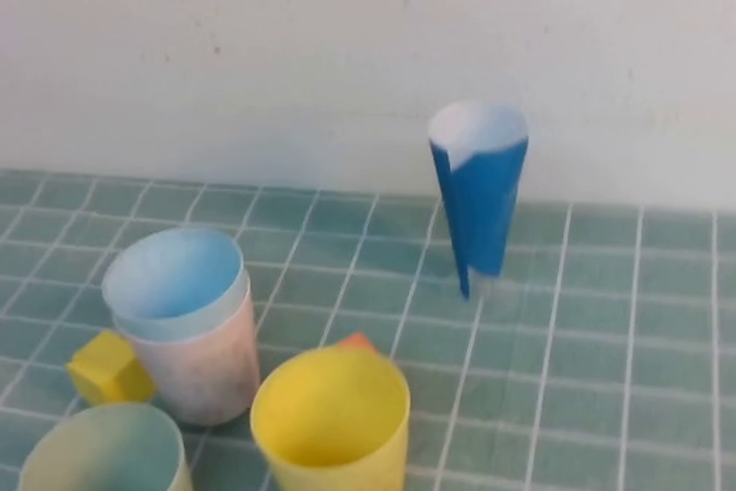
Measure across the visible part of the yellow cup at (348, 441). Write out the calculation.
Real size ≈ 7.4 cm
Edge pixels: (275, 478), (409, 411)
Size in pixels = sqrt((409 - 275)^2 + (478 - 411)^2) = 150 px
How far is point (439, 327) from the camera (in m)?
0.583
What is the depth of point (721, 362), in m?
0.537
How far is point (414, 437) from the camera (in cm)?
52.0
